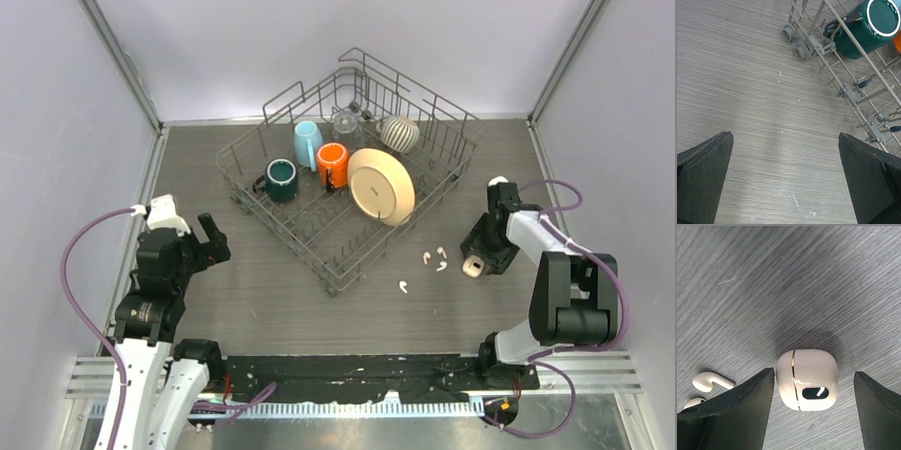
Q1. How far is the charging case seen at 807,378 from the end effector fingertips? I need it in inches. Number only.
A1. 0.6

